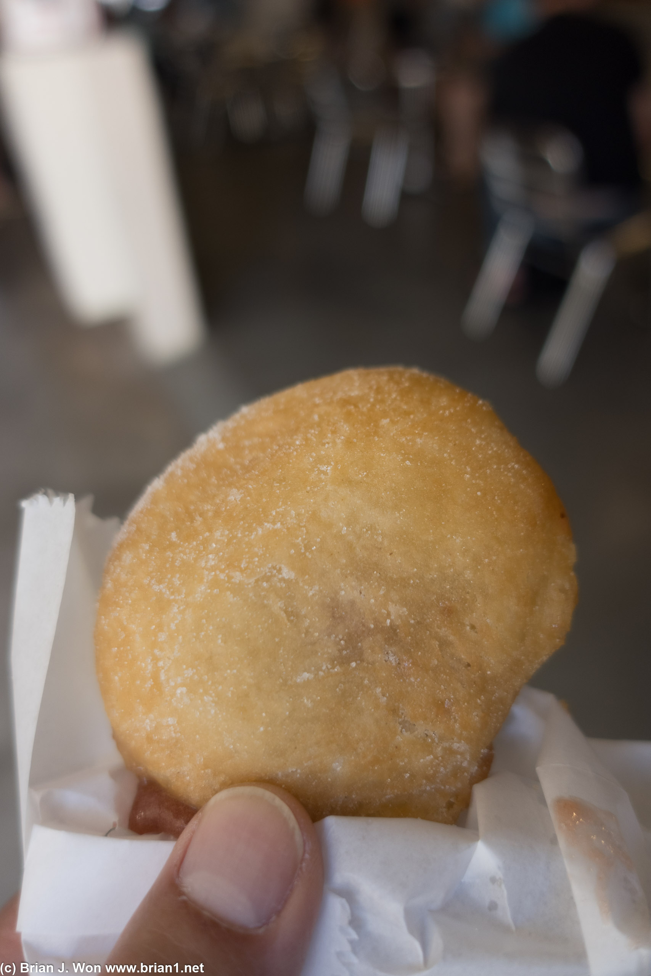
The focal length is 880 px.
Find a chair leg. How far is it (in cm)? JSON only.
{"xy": [575, 312], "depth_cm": 216.8}
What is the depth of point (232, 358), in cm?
219.4
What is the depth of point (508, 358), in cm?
208.3
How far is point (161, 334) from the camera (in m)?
2.293
